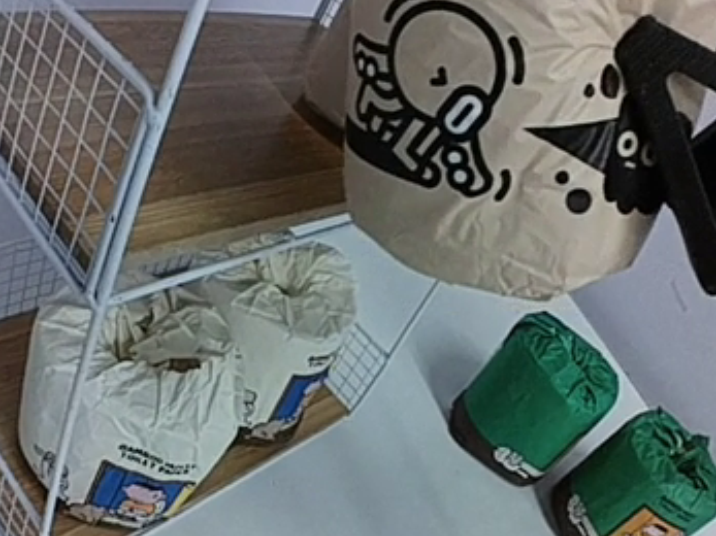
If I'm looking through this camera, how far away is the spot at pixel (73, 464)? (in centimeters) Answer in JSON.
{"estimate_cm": 34.9}

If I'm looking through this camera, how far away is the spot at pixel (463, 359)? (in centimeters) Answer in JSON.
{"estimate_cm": 71.4}

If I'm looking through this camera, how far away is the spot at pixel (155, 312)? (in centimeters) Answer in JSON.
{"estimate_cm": 38.1}

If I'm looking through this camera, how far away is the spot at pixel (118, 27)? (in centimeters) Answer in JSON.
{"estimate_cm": 35.7}

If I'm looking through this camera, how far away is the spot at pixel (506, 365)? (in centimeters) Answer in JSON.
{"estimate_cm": 58.3}

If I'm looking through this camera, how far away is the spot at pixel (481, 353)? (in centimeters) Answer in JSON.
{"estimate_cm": 73.7}

